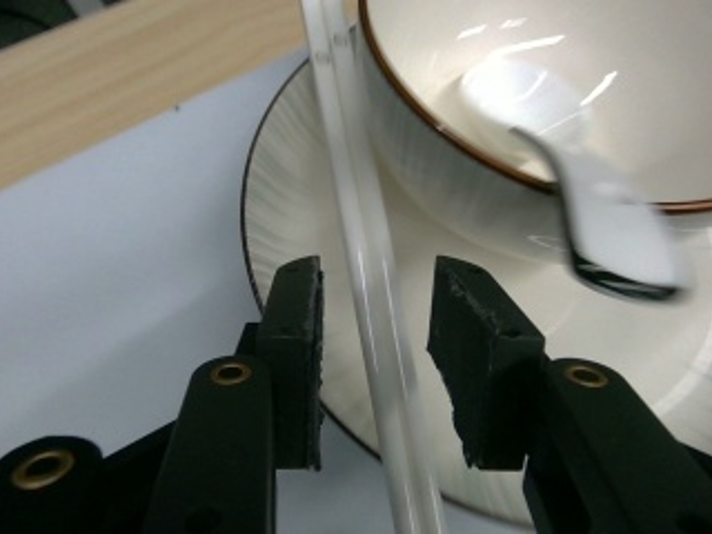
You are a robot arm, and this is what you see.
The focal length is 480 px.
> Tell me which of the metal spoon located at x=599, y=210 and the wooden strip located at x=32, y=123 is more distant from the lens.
The wooden strip sits farther back.
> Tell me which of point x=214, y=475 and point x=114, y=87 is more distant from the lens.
Point x=114, y=87 sits farther back.
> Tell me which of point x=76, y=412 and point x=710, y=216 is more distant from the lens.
Point x=76, y=412 sits farther back.
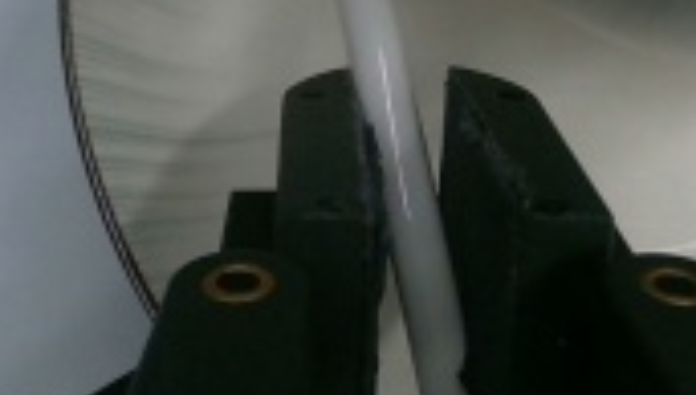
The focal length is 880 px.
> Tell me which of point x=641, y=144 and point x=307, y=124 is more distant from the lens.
Point x=641, y=144 sits farther back.
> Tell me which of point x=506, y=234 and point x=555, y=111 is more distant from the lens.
Point x=555, y=111 sits farther back.
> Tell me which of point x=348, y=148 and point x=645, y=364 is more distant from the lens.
Point x=348, y=148 sits farther back.
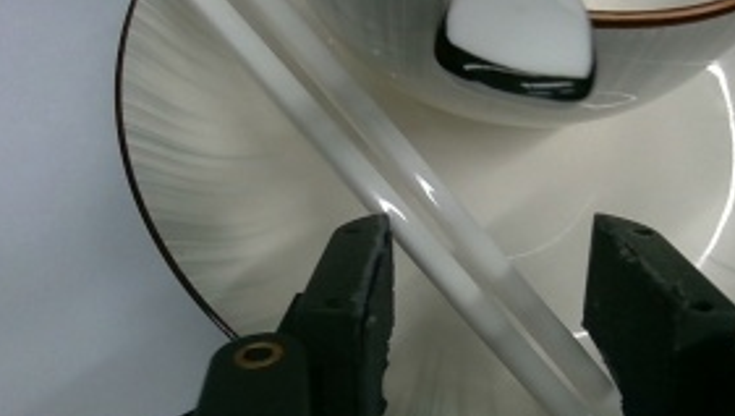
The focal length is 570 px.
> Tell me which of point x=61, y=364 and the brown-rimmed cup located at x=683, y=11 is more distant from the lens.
Point x=61, y=364 sits farther back.
